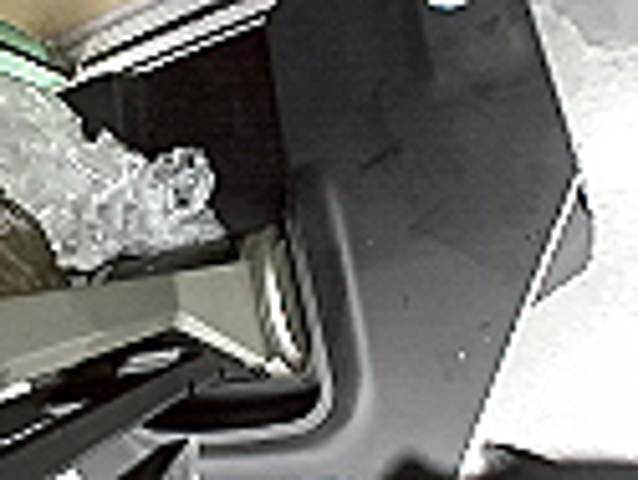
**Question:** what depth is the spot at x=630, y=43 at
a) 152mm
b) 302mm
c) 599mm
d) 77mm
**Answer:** c)

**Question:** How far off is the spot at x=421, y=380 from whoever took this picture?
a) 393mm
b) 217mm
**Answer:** a)

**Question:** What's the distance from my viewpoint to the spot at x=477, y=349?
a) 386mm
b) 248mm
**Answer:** a)

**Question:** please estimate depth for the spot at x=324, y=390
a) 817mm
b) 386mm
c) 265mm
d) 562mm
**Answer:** b)

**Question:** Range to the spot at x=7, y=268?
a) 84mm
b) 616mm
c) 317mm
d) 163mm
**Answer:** c)

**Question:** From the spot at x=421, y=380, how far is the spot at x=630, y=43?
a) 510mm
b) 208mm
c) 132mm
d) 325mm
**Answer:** a)

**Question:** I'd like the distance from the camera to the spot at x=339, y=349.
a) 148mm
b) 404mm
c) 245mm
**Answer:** b)

